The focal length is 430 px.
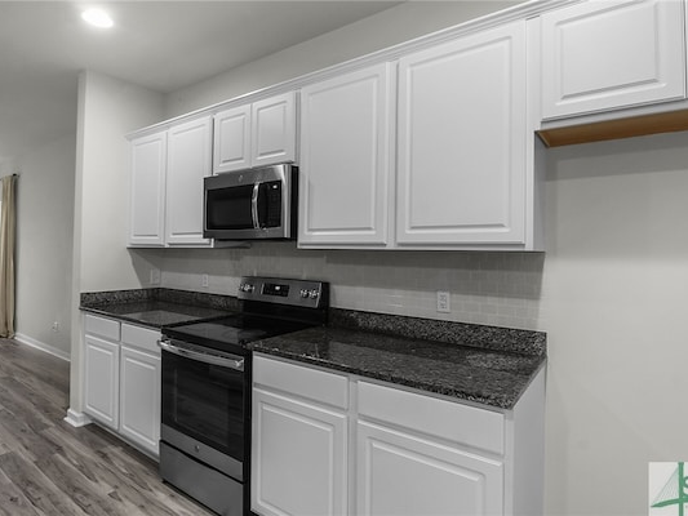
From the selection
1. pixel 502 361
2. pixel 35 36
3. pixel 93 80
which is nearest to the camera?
pixel 502 361

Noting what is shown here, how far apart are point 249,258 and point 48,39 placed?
194 cm

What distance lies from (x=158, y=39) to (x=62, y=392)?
3338 mm

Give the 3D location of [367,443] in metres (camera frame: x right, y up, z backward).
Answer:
(0.09, -0.72, -1.66)

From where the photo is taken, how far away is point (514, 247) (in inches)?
64.5

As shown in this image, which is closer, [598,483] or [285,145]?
[598,483]

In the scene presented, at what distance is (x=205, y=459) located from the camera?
2246 mm

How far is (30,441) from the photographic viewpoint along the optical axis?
3.07m

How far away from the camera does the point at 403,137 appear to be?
1919mm

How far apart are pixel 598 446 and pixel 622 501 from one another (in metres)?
0.22

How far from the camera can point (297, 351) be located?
1910 mm

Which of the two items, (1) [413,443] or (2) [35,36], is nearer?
(1) [413,443]

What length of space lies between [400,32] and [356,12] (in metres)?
0.31

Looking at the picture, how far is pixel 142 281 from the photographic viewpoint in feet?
12.3

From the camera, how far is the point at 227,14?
2.54m

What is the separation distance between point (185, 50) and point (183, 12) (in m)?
0.53

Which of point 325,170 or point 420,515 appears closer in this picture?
point 420,515

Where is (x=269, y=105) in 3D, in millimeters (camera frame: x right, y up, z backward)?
(-428, 883, -2481)

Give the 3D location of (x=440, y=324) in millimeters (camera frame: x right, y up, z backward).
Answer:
(490, -335, -2121)

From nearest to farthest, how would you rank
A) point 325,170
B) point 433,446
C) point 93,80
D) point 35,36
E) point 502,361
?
point 433,446 → point 502,361 → point 325,170 → point 35,36 → point 93,80

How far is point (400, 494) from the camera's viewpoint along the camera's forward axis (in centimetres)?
156

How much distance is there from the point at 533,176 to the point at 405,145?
580 millimetres

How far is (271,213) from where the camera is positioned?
2393 mm
